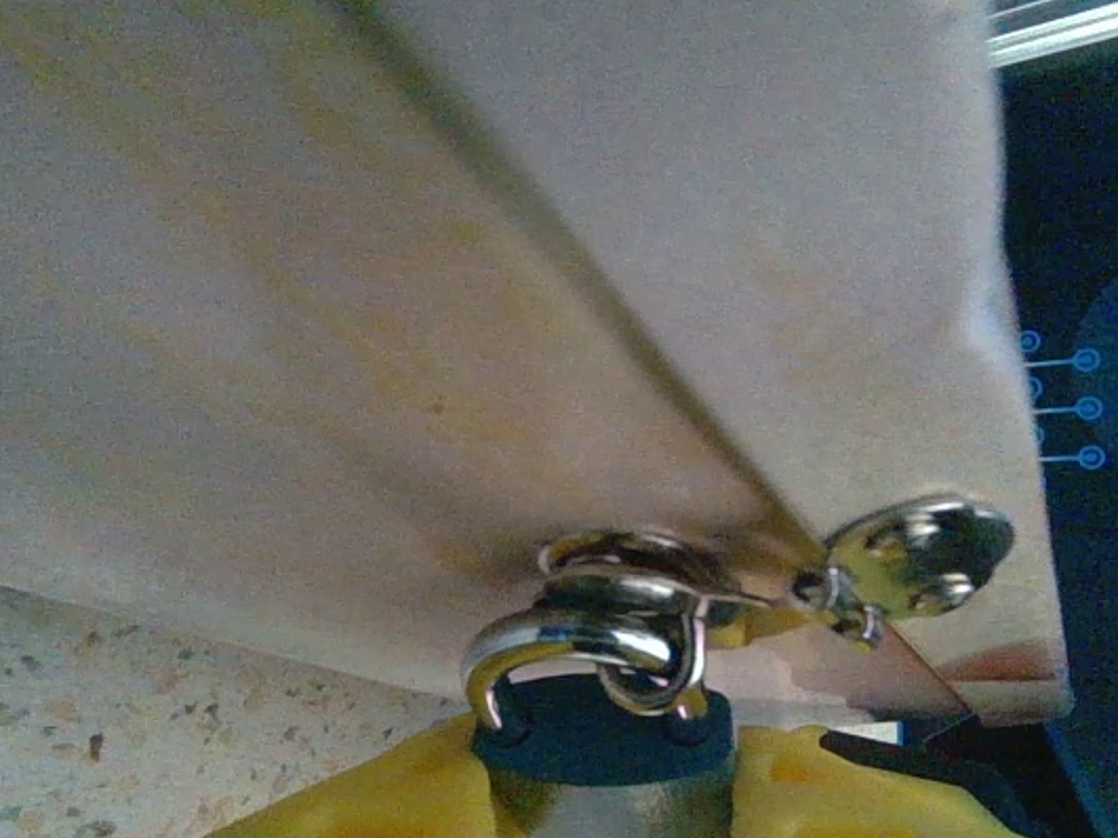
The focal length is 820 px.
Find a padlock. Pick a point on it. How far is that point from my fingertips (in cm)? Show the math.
Where the fingertips would meet: pixel (619, 773), depth ≈ 9.3 cm
Padlock: pixel (620, 790), depth ≈ 7.3 cm
Ahead = object depth - fingertip depth = 7.3 - 9.3 = -2.0 cm
Right of the fingertips ≈ 0.0 cm
Down from the fingertips ≈ -0.6 cm
Straight-line distance = √(ahead² + right² + down²) = √((-2.0)² + 0.0² + (-0.6)²) = 2.1 cm
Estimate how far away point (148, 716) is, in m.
0.12
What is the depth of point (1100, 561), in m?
0.59
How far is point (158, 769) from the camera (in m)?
0.12
